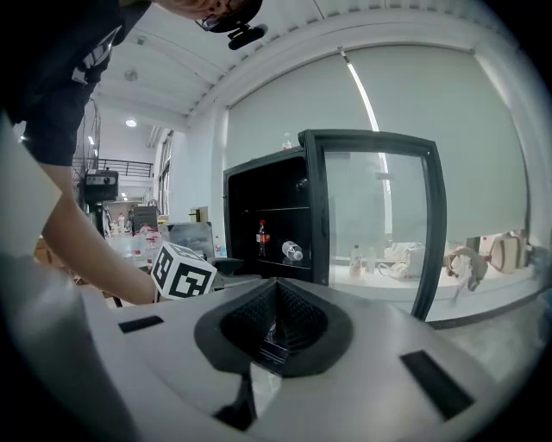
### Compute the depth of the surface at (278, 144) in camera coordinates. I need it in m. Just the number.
1.238

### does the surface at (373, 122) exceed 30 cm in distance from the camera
yes

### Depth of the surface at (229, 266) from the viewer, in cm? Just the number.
30.2

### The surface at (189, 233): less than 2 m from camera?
yes

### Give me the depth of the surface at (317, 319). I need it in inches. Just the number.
2.5

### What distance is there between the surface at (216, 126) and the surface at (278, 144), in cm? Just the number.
117.1

